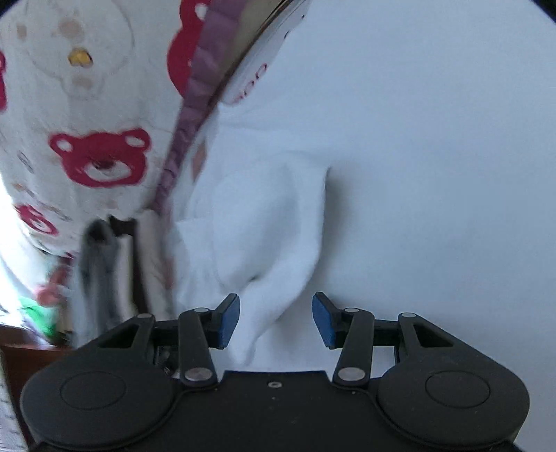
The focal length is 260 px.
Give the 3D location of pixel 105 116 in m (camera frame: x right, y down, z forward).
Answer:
(-0.309, -0.224, 0.360)

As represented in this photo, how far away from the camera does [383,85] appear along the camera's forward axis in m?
0.123

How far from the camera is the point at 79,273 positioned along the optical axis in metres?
0.416

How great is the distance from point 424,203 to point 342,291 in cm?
7.0

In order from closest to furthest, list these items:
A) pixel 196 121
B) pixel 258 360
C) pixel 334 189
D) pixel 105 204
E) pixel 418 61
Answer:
1. pixel 418 61
2. pixel 334 189
3. pixel 258 360
4. pixel 196 121
5. pixel 105 204

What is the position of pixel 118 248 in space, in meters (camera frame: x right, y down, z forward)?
(-0.337, 0.020, 0.485)

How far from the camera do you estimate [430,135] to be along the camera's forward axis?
10.4 cm

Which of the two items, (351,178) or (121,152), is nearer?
(351,178)

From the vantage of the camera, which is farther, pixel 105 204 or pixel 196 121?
pixel 105 204

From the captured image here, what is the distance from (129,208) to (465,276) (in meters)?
0.729

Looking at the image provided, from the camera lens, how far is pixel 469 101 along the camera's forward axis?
3.27 inches

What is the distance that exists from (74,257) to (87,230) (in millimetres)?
495

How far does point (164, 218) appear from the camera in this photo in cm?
59.5

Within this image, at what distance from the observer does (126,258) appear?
18.89 inches

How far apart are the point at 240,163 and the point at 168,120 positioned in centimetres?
25.3

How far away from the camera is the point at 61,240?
0.730 meters

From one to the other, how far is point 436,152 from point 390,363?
105 mm

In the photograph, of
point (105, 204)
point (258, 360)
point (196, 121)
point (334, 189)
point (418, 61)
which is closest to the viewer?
point (418, 61)

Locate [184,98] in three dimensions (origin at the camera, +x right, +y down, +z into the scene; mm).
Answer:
(-151, -237, 370)

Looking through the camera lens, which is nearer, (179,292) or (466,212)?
(466,212)

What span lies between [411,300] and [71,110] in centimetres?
54.6

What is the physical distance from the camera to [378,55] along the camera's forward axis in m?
0.123

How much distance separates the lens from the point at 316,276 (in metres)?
0.157
